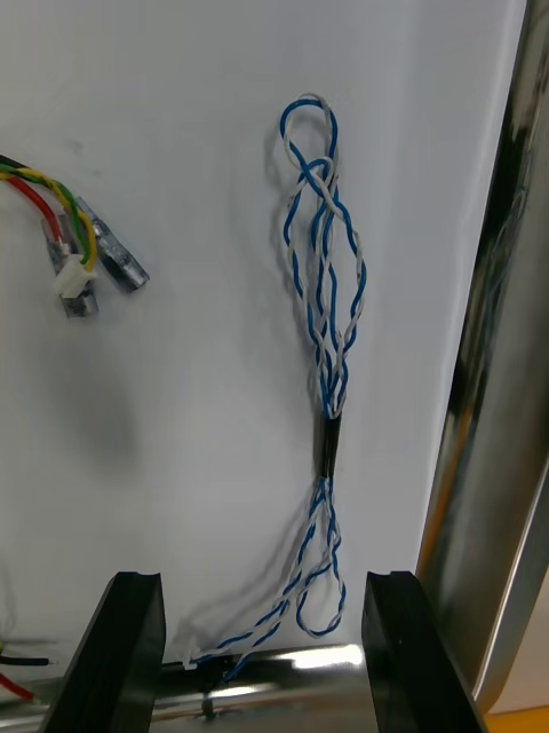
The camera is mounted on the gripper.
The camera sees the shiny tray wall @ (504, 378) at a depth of 12 cm.
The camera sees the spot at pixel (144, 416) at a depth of 12 cm.
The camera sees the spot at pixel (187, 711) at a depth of 15 cm.
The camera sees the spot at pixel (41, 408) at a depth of 11 cm.
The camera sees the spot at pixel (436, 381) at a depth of 13 cm.
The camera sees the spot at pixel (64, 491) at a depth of 12 cm.
